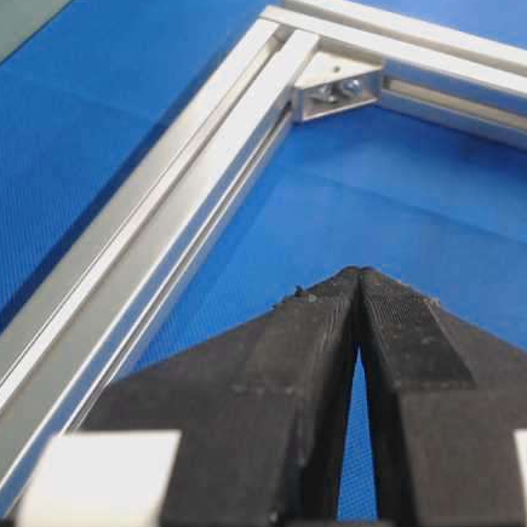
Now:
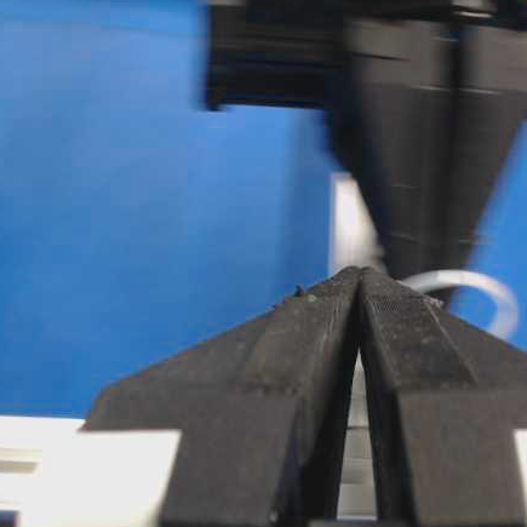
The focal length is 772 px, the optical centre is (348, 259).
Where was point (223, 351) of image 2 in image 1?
on the gripper
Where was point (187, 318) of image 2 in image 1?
out of view
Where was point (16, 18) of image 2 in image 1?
[426, 213]
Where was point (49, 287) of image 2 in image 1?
out of view
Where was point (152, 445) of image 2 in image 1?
on the gripper
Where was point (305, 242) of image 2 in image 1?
out of view
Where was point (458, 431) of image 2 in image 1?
on the gripper
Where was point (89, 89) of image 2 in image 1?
hidden
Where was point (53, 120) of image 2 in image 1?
hidden
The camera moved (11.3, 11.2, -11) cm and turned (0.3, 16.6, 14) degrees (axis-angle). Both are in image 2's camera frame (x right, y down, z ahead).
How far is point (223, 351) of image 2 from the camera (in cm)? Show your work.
In image 1: it moves with the camera, so can't triangulate
Estimated depth ≈ 9.1 cm
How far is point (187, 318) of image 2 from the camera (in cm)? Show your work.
In image 1: out of view, so can't triangulate
Estimated depth ≈ 29.2 cm
